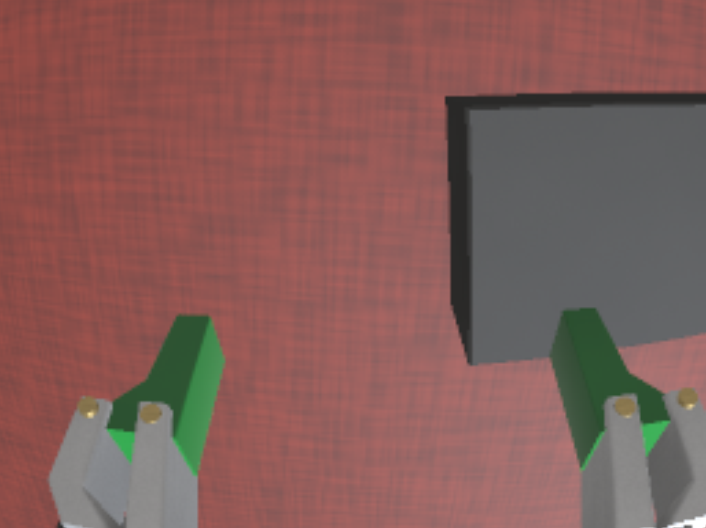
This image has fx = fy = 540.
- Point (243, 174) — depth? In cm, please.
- That's 16.2 cm.
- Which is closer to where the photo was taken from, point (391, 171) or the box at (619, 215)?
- The closer one is the box at (619, 215).
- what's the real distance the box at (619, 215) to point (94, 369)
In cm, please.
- About 18.6 cm, straight-line.
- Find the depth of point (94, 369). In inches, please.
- Somewhere near 7.5 in.
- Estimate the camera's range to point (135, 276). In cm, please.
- The depth is 17.6 cm.
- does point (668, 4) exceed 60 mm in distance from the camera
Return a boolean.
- True
